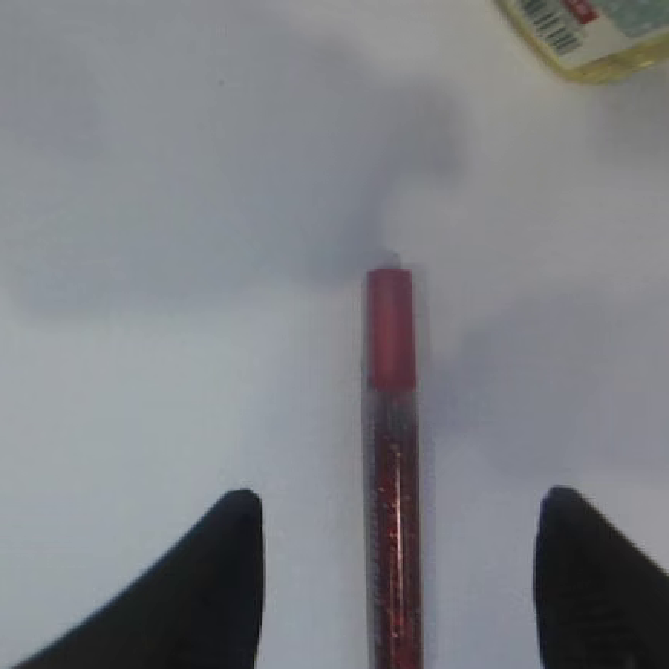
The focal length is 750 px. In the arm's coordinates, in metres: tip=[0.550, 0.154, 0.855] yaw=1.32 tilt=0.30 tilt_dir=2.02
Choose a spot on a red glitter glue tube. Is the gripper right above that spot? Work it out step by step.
Red glitter glue tube: pixel (391, 490)
Where the gripper would land: (320, 400)
Gap right in the picture ~ 0.017 m
Gap up in the picture ~ -0.022 m
Picture right, in the arm's axes = (cos(yaw), sin(yaw)) = (cos(1.32), sin(1.32)) = (0.248, 0.969)
Picture up, in the arm's axes = (-sin(yaw), cos(yaw)) = (-0.969, 0.248)
Move = gap right * picture right + gap up * picture up = 0.017 * (0.248, 0.969) + (-0.022) * (-0.969, 0.248) = (0.026, 0.011) m
Goal = tip + move = (0.550, 0.154) + (0.026, 0.011) = (0.576, 0.165) m
Length of the move = sqrt(0.026**2 + 0.011**2) = 0.028 m
Lined up (within 0.02 m)? 0.028 >= 0.02, so no
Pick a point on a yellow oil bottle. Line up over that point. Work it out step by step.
Yellow oil bottle: pixel (633, 23)
Where the gripper would land: (320, 400)
Gap right in the picture ~ 0.070 m
Gap up in the picture ~ 0.095 m
Picture right, in the arm's axes = (cos(yaw), sin(yaw)) = (cos(1.32), sin(1.32)) = (0.248, 0.969)
Picture up, in the arm's axes = (-sin(yaw), cos(yaw)) = (-0.969, 0.248)
Move = gap right * picture right + gap up * picture up = 0.070 * (0.248, 0.969) + 0.095 * (-0.969, 0.248) = (-0.075, 0.091) m
Goal = tip + move = (0.550, 0.154) + (-0.075, 0.091) = (0.475, 0.245) m
Length of the move = sqrt((-0.075)**2 + 0.091**2) = 0.118 m
Already lined up (within 0.02 m)? 0.118 >= 0.02, so no
